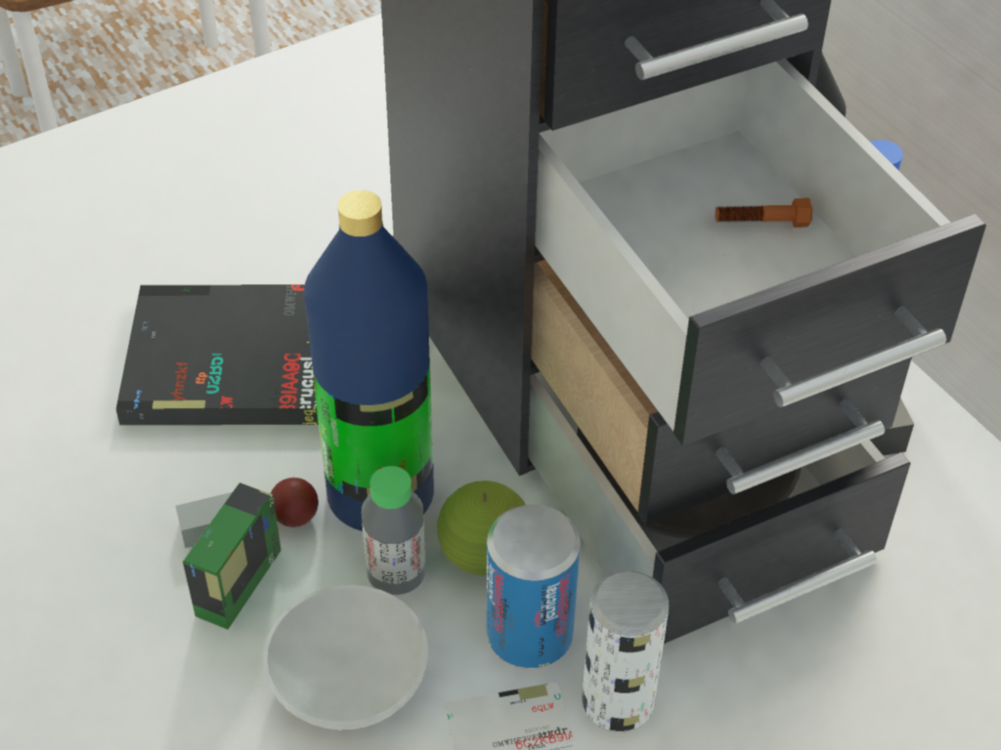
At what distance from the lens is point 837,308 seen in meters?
1.012

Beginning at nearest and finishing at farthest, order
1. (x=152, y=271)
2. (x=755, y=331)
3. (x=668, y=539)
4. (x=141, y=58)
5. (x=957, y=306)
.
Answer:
1. (x=755, y=331)
2. (x=957, y=306)
3. (x=668, y=539)
4. (x=152, y=271)
5. (x=141, y=58)

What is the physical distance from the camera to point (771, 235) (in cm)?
117.3

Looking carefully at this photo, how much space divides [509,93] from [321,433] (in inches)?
12.64

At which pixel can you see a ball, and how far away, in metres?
(294,502), 1.273 metres

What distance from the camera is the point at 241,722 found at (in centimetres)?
118.1

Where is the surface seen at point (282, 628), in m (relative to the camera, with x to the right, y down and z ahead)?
(-0.162, 0.189, 1.205)

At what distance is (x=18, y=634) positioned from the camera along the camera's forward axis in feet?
4.035

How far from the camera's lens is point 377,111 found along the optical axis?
1.661 meters

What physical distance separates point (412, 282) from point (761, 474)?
0.276m

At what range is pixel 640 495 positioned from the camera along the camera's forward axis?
113.4cm

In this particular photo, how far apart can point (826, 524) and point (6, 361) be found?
71.9cm

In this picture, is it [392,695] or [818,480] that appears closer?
[392,695]

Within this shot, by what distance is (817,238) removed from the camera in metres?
1.171

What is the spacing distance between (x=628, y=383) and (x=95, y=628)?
0.447 m

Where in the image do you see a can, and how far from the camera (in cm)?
[624,649], 109.4 cm

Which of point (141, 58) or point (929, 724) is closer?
point (929, 724)

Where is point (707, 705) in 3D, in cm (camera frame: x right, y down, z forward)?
(15.2, 24.4, 119.4)

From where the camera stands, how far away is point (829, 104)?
113.7 cm
